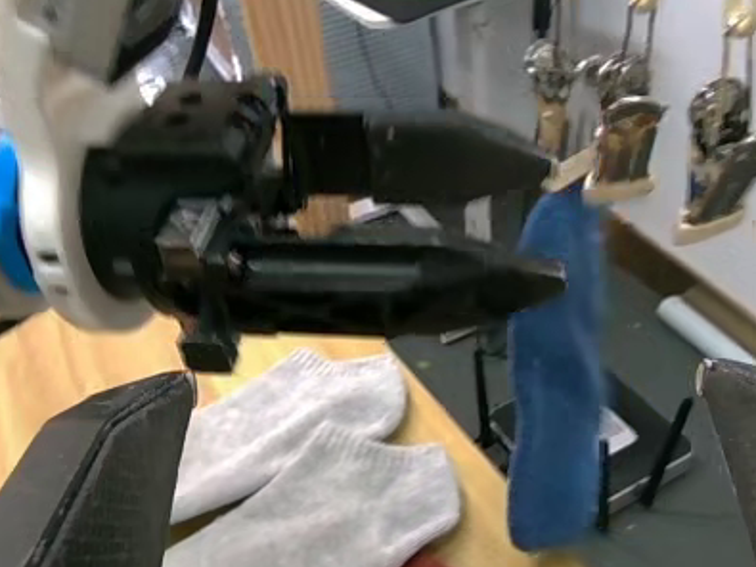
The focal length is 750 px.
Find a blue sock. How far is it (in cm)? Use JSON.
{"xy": [540, 489], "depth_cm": 32.0}
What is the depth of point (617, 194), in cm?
22.4
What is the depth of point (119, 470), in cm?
7.8
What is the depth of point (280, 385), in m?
0.437
